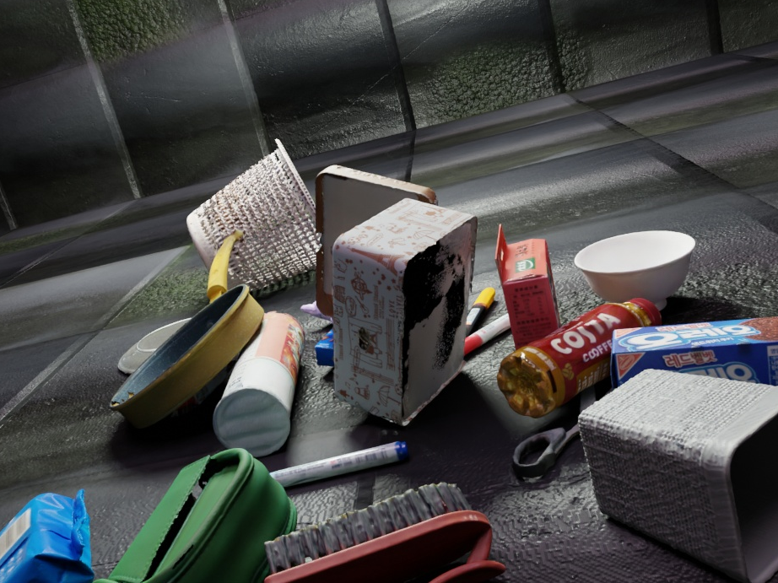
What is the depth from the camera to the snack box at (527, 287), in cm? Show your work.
Edge pixels: (500, 224), (521, 347)
Actual size across the line of sight ≈ 12.1 cm
Apparent size = √((521 − 500)² + (347 − 224)²) = 125 px
Focal length ≈ 770 px
Depth = focal length × actual size ÷ apparent size = 770 × 12.1 ÷ 125 = 74.5 cm
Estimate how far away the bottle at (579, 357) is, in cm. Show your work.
Edge pixels: (505, 398), (658, 309)
Actual size across the line of sight ≈ 15.4 cm
Apparent size = √((658 − 505)² + (398 − 309)²) = 177 px
Depth = focal length × actual size ÷ apparent size = 770 × 15.4 ÷ 177 = 67.0 cm
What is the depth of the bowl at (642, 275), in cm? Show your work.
Edge pixels: (573, 260), (690, 260)
Actual size across the line of sight ≈ 12.2 cm
Apparent size = 690 − 573 = 117 px
Depth = focal length × actual size ÷ apparent size = 770 × 12.2 ÷ 117 = 80.3 cm
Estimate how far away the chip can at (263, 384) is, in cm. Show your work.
Edge pixels: (282, 313), (248, 452)
Actual size across the line of sight ≈ 15.0 cm
Apparent size = √((282 − 248)² + (452 − 313)²) = 143 px
Depth = focal length × actual size ÷ apparent size = 770 × 15.0 ÷ 143 = 80.8 cm
